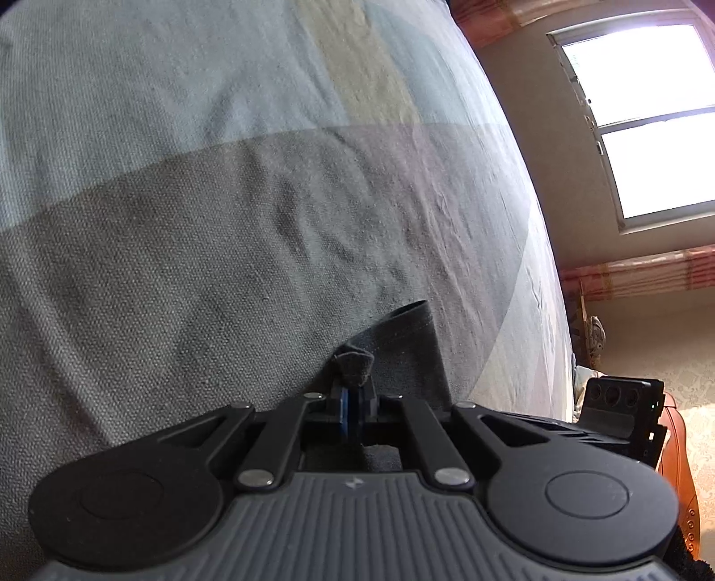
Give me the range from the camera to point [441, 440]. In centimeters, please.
It's roughly 7.5cm from the lens.
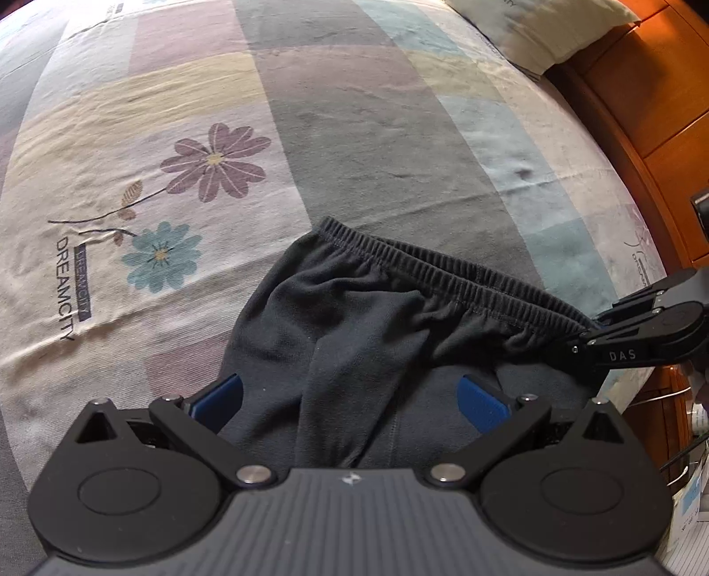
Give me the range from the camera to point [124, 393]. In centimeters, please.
It's roughly 20.7cm from the lens.
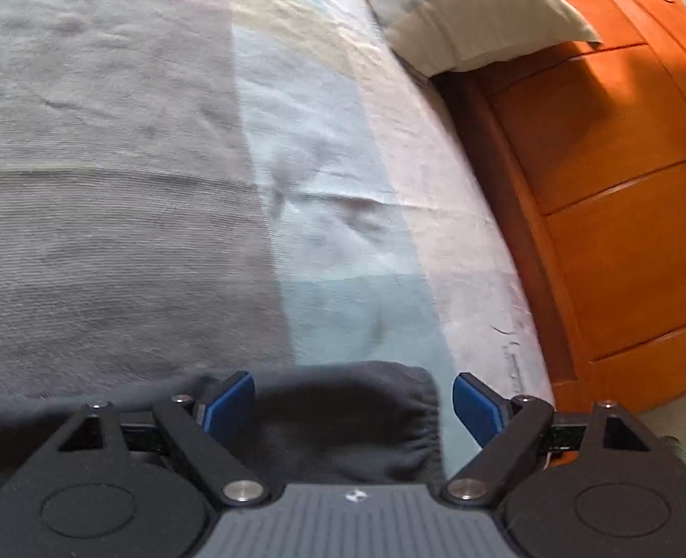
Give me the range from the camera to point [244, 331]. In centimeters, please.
It's roughly 18.8cm from the lens.
